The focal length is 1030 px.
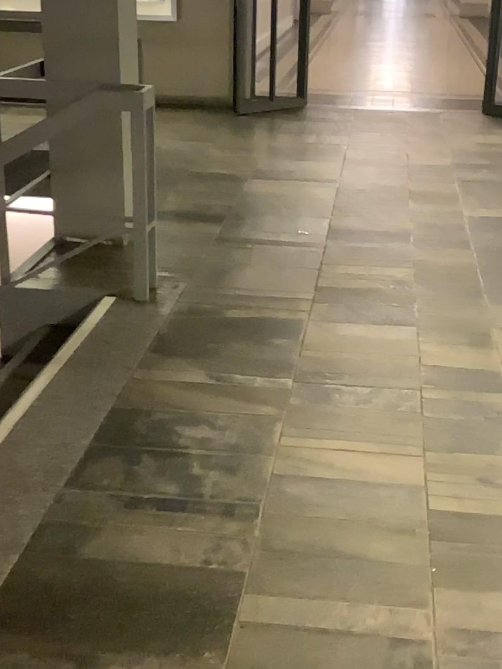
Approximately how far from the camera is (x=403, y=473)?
308 centimetres

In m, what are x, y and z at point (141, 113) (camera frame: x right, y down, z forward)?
(-0.47, -0.95, 4.44)

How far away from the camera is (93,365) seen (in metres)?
3.80

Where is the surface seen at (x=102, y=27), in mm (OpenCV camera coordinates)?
(-698, -1447, 4819)

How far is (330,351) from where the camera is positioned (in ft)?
13.0

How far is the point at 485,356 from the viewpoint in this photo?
12.9ft

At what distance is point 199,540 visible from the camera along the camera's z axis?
2.73 meters

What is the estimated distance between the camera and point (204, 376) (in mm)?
3737

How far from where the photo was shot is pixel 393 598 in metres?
2.50

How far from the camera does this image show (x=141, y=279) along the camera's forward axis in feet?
14.7

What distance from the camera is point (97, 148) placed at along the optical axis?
4409mm

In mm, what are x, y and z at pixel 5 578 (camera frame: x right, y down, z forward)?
(-597, 596, 2550)
